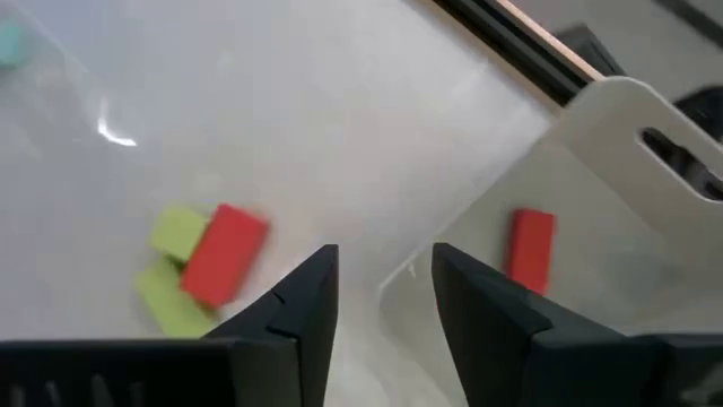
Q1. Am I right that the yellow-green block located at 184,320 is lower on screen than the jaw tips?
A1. Yes.

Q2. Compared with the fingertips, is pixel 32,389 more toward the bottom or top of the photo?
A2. Pixel 32,389 is nearer the bottom of the photo than the fingertips.

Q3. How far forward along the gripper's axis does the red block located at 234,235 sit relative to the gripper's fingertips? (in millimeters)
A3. 114 millimeters forward.

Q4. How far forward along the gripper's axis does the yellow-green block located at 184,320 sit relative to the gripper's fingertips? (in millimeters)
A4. 100 millimeters forward.

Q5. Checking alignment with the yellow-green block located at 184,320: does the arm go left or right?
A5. Left, no doubt.

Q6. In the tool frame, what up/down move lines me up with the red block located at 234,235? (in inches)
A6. In the end effector's frame, the vertical correction needed to align with the red block located at 234,235 is 1.9 inches down.

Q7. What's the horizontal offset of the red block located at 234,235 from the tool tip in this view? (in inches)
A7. For the red block located at 234,235: 3.5 inches left.

